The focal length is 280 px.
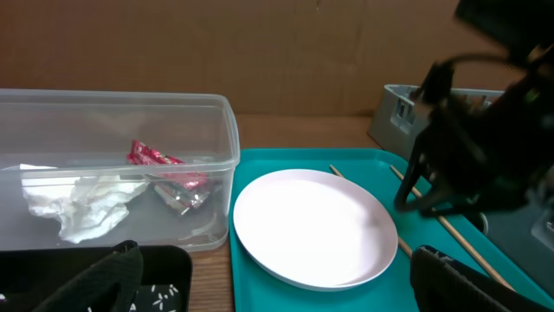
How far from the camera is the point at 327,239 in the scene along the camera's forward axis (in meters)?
0.316

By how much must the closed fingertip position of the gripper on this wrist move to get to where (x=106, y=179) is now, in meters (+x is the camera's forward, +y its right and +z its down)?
(0.131, -0.139, -0.015)

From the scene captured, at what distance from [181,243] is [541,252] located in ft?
1.231

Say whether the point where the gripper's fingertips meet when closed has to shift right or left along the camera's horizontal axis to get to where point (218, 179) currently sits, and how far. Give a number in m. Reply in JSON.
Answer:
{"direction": "left", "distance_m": 0.053}

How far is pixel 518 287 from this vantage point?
0.944 feet

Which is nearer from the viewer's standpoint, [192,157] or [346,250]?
[346,250]

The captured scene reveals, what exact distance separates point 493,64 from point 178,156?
75.6cm

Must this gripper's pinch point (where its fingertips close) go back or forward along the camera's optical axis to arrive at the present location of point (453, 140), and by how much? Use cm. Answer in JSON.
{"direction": "forward", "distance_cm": 11.8}

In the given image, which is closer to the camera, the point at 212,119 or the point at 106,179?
the point at 106,179

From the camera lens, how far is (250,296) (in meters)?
0.253

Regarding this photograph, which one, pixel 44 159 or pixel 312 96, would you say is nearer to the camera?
pixel 44 159

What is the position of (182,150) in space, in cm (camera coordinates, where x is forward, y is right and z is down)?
(42.1, -14.5, -1.0)

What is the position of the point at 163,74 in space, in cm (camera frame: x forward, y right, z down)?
(54.9, -22.6, -16.2)

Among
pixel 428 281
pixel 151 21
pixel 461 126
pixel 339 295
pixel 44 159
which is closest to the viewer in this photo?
pixel 428 281

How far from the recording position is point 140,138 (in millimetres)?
398

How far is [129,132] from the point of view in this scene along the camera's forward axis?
391 mm

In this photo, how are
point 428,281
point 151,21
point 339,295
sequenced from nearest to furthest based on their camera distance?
1. point 428,281
2. point 339,295
3. point 151,21

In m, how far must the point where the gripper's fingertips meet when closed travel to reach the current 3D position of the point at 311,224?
0.248

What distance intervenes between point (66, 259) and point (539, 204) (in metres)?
0.457

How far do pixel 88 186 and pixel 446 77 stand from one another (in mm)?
332

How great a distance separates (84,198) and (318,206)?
0.251 meters

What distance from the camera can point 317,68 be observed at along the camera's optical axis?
59.7cm

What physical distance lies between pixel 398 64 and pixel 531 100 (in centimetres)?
48.0

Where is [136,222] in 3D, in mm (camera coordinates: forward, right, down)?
(258, -131, 60)

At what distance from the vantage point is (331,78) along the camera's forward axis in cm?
61.5

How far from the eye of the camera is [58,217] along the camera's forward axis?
237 millimetres

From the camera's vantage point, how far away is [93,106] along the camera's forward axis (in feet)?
1.191
